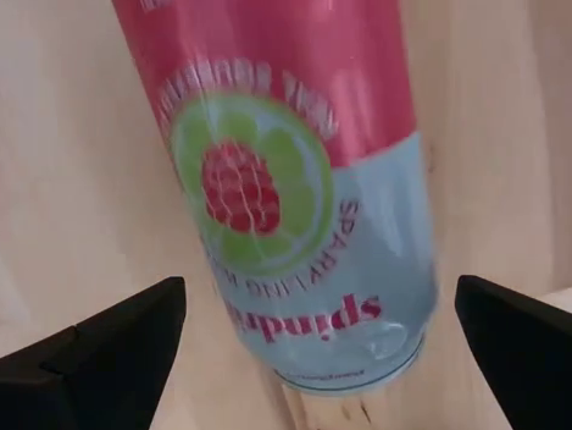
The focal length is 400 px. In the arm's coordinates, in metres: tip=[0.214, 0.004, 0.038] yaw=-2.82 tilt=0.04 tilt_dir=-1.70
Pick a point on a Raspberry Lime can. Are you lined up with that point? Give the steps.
Raspberry Lime can: at (273, 77)
Going straight down, the gripper lands at: (326, 288)
Error right in the picture ≈ -0.014 m
Error up in the picture ≈ 0.054 m
Picture right, in the arm's axes = (cos(yaw), sin(yaw)) = (cos(-2.82), sin(-2.82)) = (-0.949, -0.316)
Picture up, in the arm's axes = (-sin(yaw), cos(yaw)) = (0.316, -0.949)
Move = error right × picture right + error up × picture up = -0.014 × (-0.949, -0.316) + 0.054 × (0.316, -0.949) = (0.030, -0.047) m
Goal = tip + move = (0.214, 0.004) + (0.030, -0.047) = (0.244, -0.043) m
Distance to move = √(0.030² + (-0.047)²) = 0.056 m
Lined up (within 0.02 m)? 0.056 ≥ 0.02, so no
